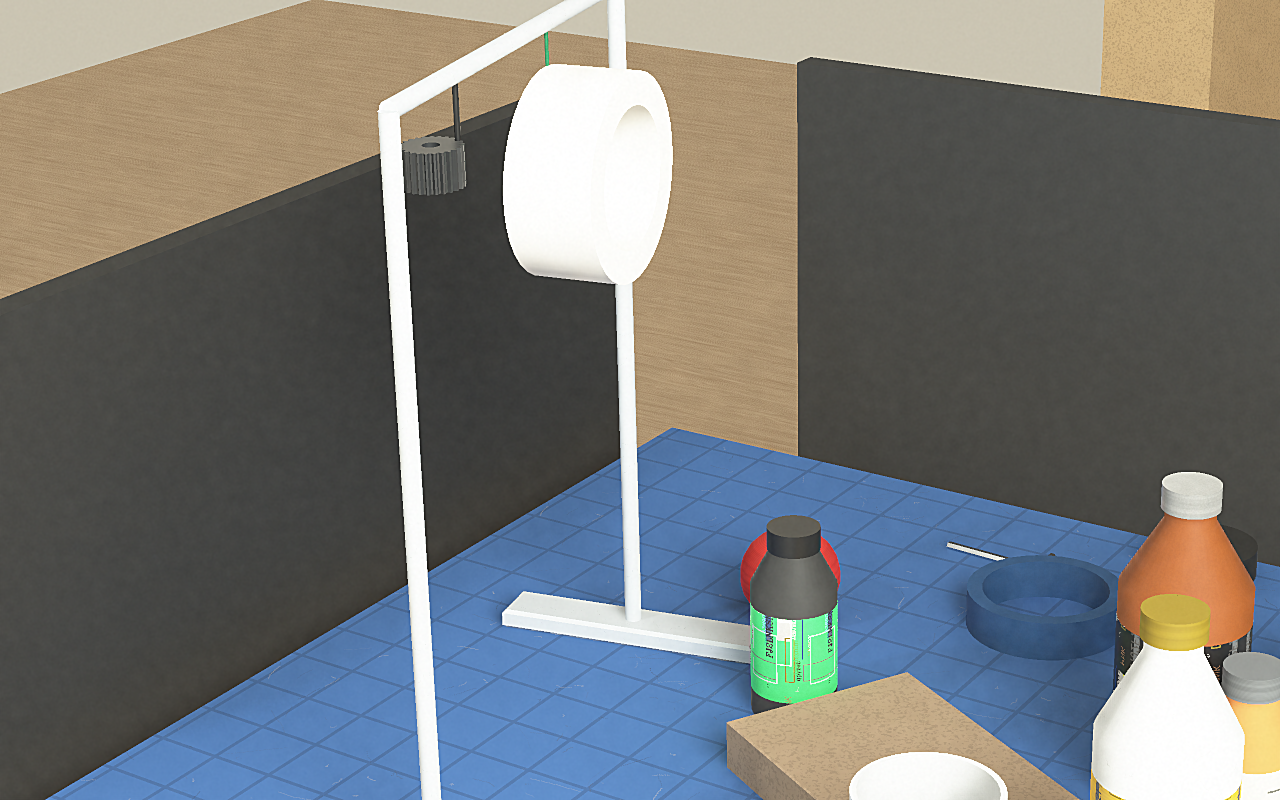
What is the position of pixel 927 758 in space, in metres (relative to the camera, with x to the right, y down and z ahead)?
(0.134, 0.168, 1.198)

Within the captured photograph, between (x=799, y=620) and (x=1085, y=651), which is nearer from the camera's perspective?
(x=799, y=620)

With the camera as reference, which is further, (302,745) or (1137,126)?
(1137,126)

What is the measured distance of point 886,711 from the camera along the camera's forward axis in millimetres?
1390

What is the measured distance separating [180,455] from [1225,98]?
2.16 metres

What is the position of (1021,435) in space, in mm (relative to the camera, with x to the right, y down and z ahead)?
(287, 27, 1924)

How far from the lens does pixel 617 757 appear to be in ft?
4.62

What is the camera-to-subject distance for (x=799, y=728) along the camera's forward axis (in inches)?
54.15

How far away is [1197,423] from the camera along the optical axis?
1.84 meters

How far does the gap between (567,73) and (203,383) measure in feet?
1.06

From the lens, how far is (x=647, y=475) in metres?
1.77

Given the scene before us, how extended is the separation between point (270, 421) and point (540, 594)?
0.20 meters

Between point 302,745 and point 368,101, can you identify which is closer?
point 302,745

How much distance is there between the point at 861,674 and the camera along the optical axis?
1493 millimetres

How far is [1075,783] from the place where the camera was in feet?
4.50

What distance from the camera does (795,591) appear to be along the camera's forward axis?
140.8 cm

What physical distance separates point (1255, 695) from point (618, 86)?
17.06 inches

